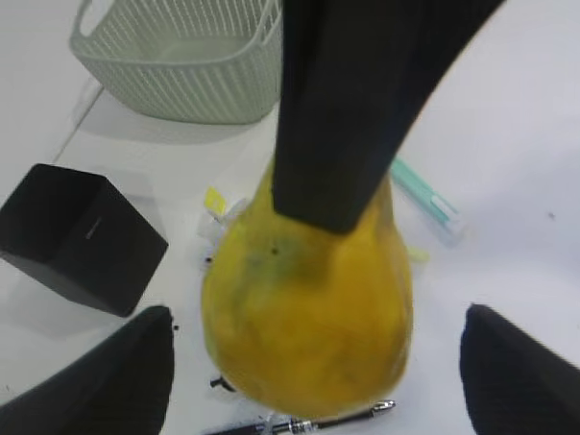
The lateral shift required before the jaws line up with the basket at pixel (x=171, y=69) is 124 mm left.
In the camera picture, the vertical way to aim at the basket at pixel (x=171, y=69) is up.
To be level with the matte black square pen holder at pixel (x=71, y=230), the gripper must still advance 199 mm.
